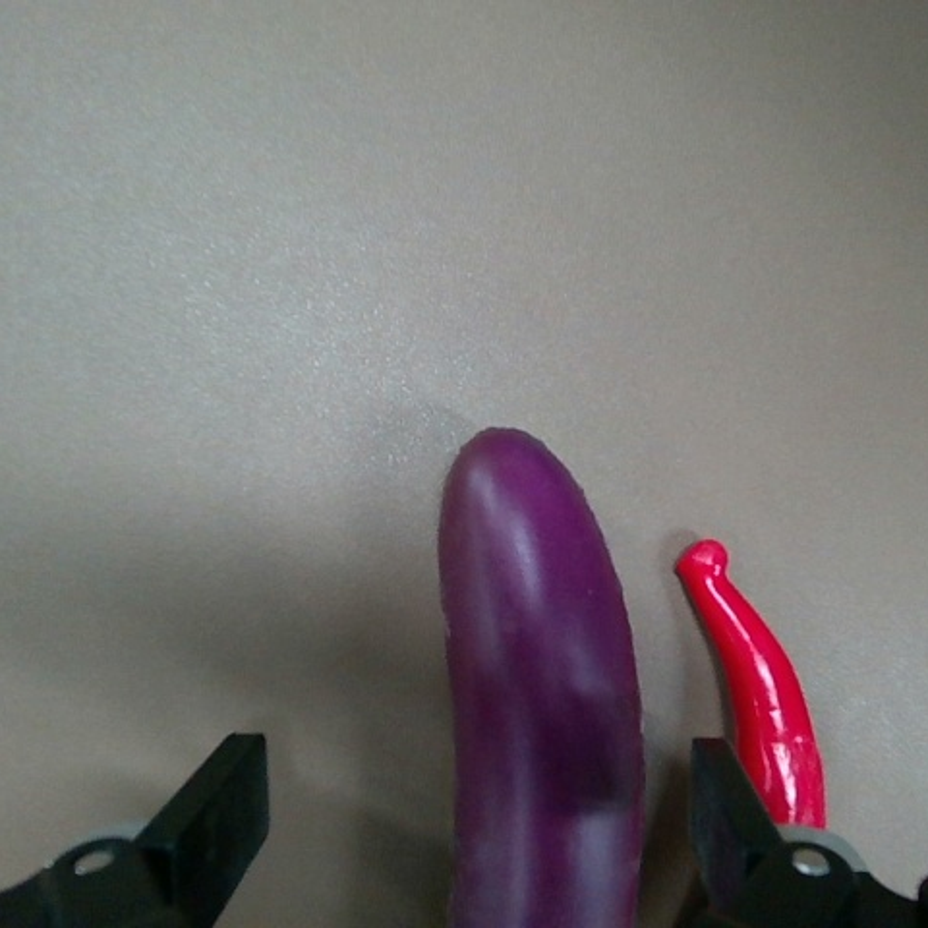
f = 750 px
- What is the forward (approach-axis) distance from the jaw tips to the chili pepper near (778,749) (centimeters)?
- 1.5 centimeters
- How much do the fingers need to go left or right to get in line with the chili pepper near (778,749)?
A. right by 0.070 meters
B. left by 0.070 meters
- A
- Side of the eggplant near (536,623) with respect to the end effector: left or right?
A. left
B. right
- B
